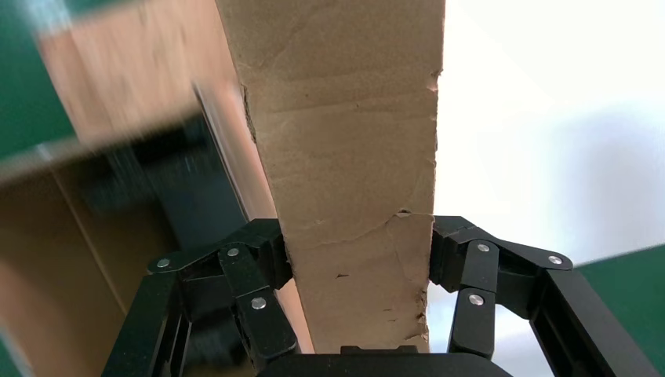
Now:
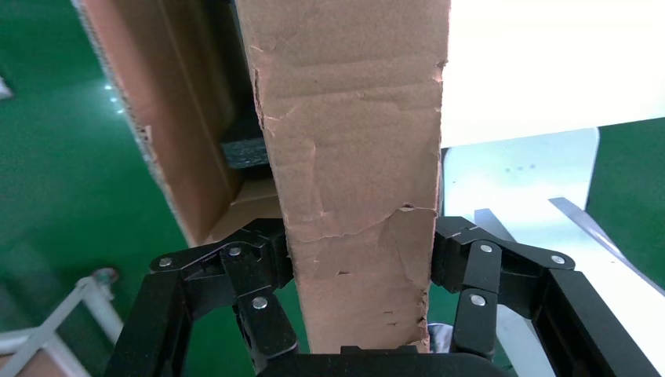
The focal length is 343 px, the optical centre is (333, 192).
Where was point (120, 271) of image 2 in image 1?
out of view
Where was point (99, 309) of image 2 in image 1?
out of view
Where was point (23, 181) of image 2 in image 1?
out of view
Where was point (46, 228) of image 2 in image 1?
out of view
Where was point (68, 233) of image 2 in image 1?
out of view
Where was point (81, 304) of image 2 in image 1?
out of view
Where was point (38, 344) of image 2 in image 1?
out of view
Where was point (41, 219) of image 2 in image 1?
out of view
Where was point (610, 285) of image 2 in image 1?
out of view
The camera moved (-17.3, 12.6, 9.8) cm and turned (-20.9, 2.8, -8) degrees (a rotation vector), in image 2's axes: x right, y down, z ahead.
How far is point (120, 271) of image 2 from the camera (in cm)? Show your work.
In image 1: out of view, so can't triangulate
Estimated depth: about 155.8 cm
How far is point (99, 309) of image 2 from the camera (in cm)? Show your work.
In image 1: out of view, so can't triangulate
Estimated depth: about 138.9 cm
